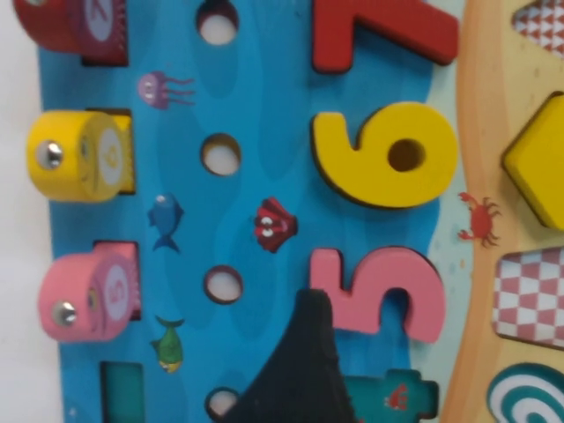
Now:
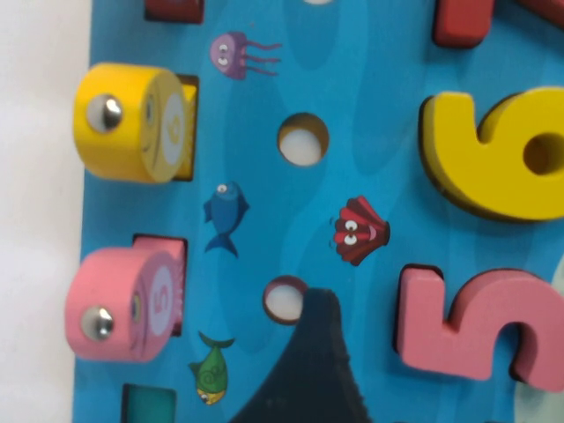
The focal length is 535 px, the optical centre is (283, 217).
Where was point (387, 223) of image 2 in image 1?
[295, 217]
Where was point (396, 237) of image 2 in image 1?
[303, 227]
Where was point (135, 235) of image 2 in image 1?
[95, 241]
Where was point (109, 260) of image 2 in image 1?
[69, 265]
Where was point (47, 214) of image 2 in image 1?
[24, 230]
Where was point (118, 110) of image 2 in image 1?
[59, 151]
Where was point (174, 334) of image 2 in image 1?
[134, 318]
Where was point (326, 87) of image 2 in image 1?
[235, 112]
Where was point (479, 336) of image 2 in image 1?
[368, 300]
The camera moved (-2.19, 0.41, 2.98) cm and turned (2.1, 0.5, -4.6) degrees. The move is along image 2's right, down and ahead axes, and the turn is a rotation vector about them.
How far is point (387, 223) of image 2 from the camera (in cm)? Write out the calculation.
Match in image 1: (295, 217)
Lens distortion: small
Without the rotation = (295, 217) rotated by (-2.1, -0.5, 4.6) degrees = (290, 237)
Shift in x = 290 - 387 = -97 px
Pixels from centre = 290 - 283 = 7 px
Depth = (focal length * move right - pixels from centre * move ahead) / shift = (535 * (-2.19) - 7 * 2.98) / (-97) = (-1171.65 - 20.86) / (-97) = -1192.51 / (-97) = 12.3 cm
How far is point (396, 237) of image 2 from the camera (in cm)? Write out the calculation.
Match in image 1: (303, 227)
Lens distortion: small
Without the rotation = (303, 227) rotated by (-2.1, -0.5, 4.6) degrees = (297, 248)
Shift in x = 297 - 396 = -99 px
Pixels from centre = 297 - 283 = 14 px
Depth = (focal length * move right - pixels from centre * move ahead) / shift = (535 * (-2.19) - 14 * 2.98) / (-99) = (-1171.65 - 41.72) / (-99) = -1213.37 / (-99) = 12.3 cm
